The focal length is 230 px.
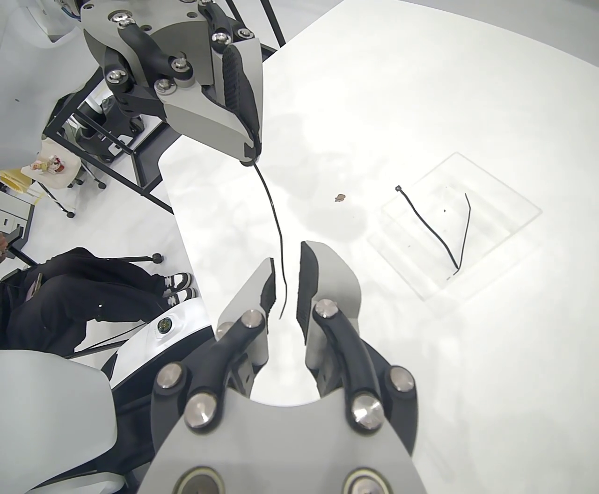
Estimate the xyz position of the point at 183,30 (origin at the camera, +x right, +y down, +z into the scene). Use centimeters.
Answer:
(-5.3, -11.3, 10.8)

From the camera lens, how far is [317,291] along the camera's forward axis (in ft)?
0.280

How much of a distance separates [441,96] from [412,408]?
385 millimetres

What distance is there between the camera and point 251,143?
10.8 cm

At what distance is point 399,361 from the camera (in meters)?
0.210

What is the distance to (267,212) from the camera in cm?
33.9

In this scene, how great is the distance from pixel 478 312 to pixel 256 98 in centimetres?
24.6

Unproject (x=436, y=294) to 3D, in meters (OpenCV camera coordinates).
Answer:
(0.145, 0.045, 0.216)

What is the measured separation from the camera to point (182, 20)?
0.344 feet

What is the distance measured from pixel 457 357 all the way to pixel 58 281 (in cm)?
98.9

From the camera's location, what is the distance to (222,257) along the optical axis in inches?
13.42

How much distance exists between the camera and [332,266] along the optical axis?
93mm

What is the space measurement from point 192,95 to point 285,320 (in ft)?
0.761

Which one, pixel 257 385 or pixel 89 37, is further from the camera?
pixel 257 385

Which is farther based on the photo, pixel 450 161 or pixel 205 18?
pixel 450 161

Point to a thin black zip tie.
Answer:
(276, 219)

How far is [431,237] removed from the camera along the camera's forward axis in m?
0.236

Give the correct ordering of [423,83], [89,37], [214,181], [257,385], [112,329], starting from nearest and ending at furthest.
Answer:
[89,37] < [257,385] < [423,83] < [214,181] < [112,329]
